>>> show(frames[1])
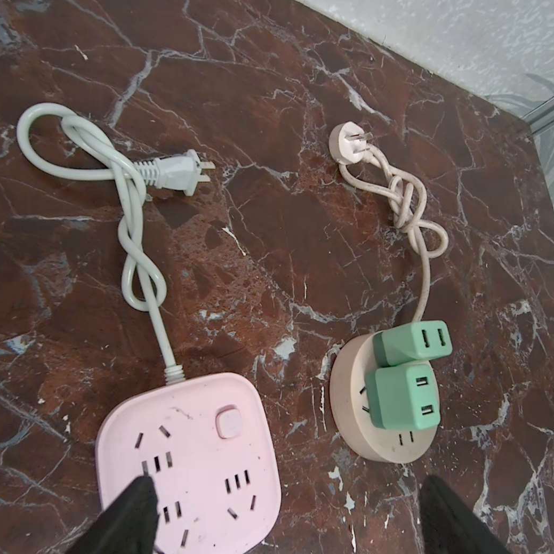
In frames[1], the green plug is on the right.
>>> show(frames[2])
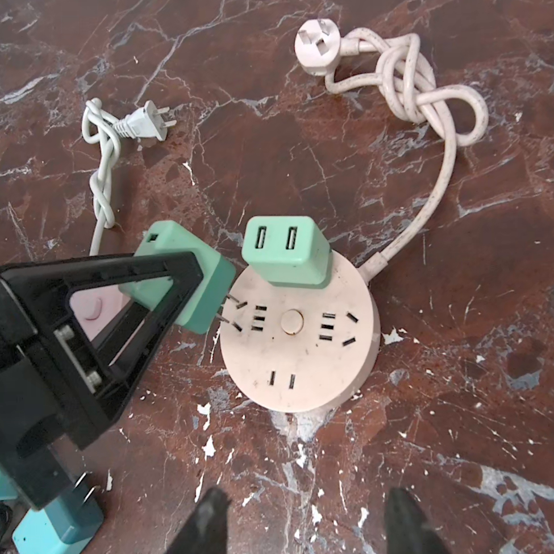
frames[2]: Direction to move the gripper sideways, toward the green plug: left.
